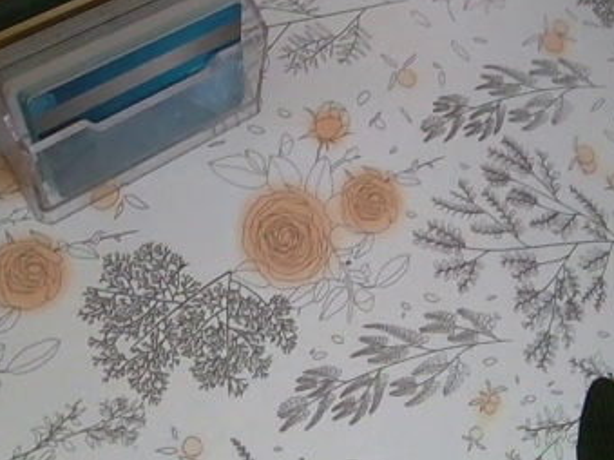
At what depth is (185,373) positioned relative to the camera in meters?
0.275

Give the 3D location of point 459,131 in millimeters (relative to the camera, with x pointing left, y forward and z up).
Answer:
(-71, 339, 47)

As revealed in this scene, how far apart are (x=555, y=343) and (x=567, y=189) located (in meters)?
0.074

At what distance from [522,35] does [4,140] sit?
0.257m

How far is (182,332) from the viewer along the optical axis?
0.277 m

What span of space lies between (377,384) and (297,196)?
0.084 meters

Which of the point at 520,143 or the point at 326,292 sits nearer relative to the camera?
the point at 326,292

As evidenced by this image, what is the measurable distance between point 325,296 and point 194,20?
126mm

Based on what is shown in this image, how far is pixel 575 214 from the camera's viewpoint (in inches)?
13.89

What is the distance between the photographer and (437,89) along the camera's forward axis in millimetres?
339

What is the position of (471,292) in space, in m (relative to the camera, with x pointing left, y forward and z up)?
(-0.071, 0.325, -0.027)

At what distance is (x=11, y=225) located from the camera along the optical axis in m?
0.261

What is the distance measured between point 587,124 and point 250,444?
0.228 m

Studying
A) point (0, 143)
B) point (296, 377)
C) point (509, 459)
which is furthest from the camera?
point (509, 459)

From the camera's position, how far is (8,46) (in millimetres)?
226

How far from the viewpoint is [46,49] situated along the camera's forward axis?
0.220 metres

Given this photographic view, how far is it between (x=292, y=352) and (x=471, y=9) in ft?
0.634

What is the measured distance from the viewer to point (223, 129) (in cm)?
29.6

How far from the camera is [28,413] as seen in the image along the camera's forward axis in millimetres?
252

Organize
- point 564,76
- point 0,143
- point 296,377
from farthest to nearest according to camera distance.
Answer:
point 564,76 → point 296,377 → point 0,143

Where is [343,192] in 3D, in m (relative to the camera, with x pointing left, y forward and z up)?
(-0.015, 0.312, 0.017)

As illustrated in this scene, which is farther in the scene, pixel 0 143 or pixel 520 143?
pixel 520 143

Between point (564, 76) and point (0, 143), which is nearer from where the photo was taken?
point (0, 143)
